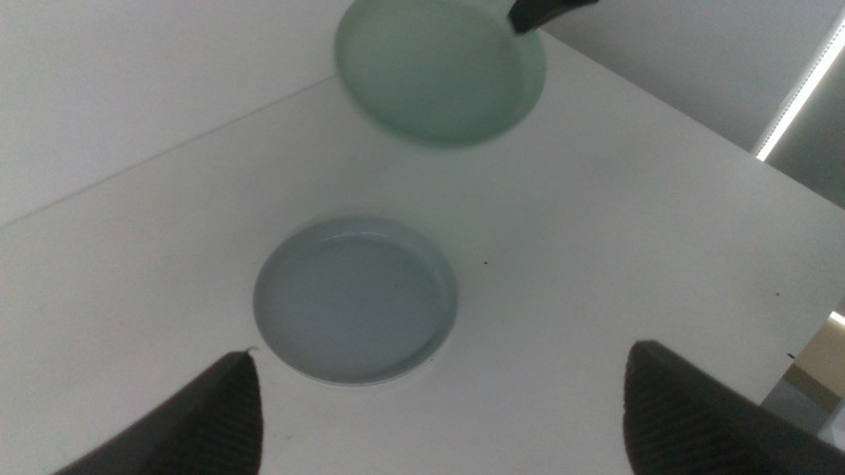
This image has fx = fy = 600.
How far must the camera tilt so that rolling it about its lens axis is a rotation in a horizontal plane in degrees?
About 39 deg.
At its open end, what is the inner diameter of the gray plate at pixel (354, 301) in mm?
About 169 mm.
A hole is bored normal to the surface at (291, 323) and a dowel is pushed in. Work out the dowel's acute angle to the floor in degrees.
About 87 deg.
